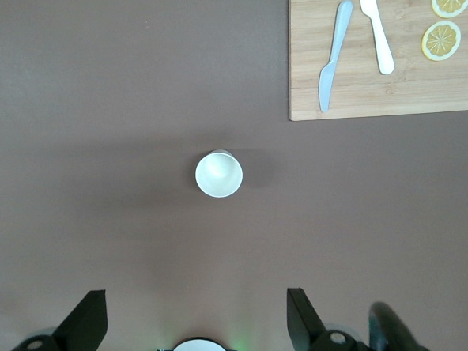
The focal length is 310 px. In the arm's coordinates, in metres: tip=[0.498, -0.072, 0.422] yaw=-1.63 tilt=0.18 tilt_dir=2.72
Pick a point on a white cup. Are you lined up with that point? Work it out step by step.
White cup: pixel (219, 172)
Where the gripper would land: (222, 153)
Error right in the image ≈ -0.007 m
Error up in the image ≈ -0.037 m
Image right, in the arm's axes = (cos(yaw), sin(yaw)) = (cos(-1.63), sin(-1.63)) = (-0.059, -0.998)
Image up, in the arm's axes = (-sin(yaw), cos(yaw)) = (0.998, -0.059)
Move = error right × image right + error up × image up = -0.007 × (-0.059, -0.998) + (-0.037) × (0.998, -0.059) = (-0.037, 0.009) m
Target = tip + move = (0.498, -0.072) + (-0.037, 0.009) = (0.461, -0.063) m
Distance to move = √((-0.037)² + 0.009²) = 0.038 m
Lined up (within 0.02 m)? 0.038 ≥ 0.02, so no
